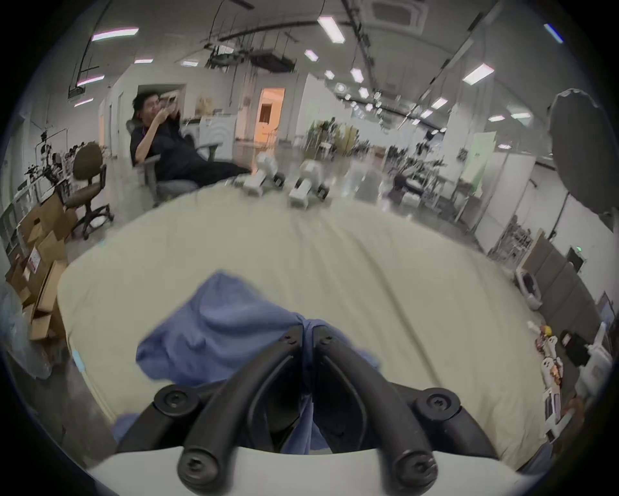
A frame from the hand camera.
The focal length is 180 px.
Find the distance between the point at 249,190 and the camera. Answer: about 29.7in
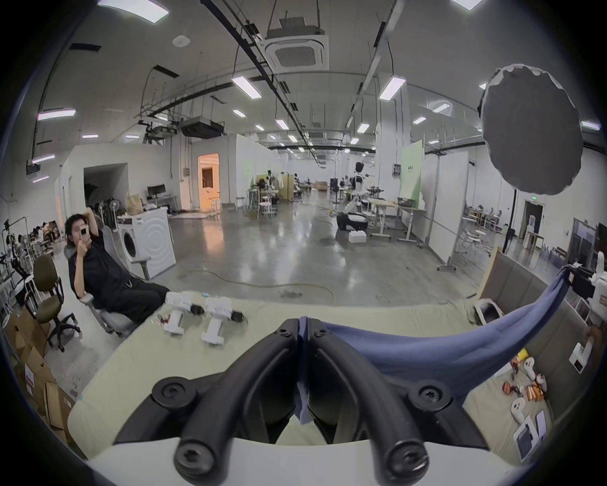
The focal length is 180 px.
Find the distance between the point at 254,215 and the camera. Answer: about 212.0in
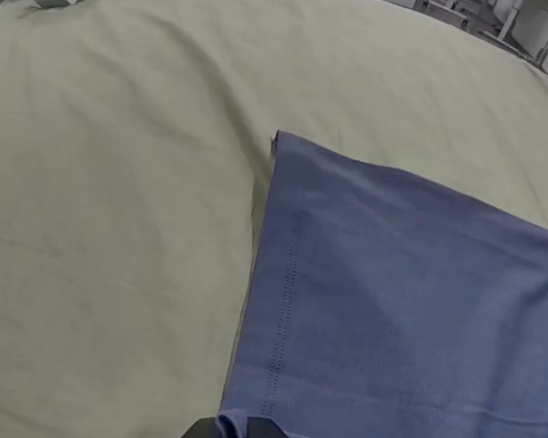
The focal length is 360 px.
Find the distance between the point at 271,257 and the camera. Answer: about 7.1in
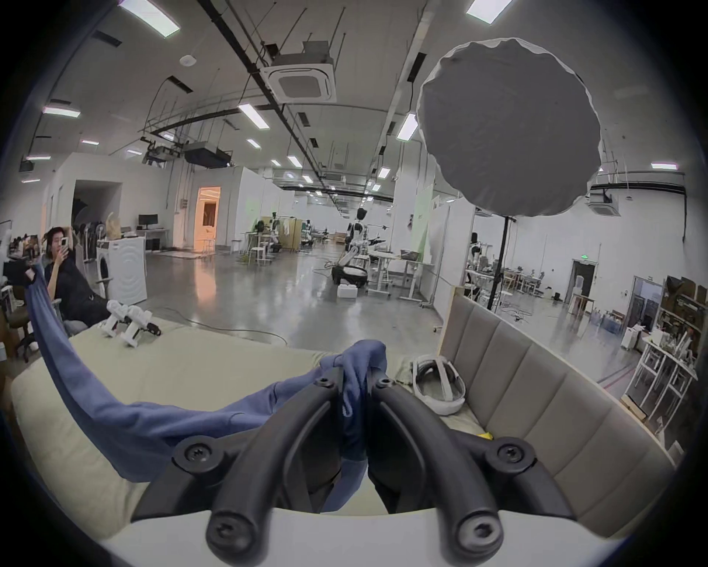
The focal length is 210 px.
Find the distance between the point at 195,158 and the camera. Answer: about 183.5in
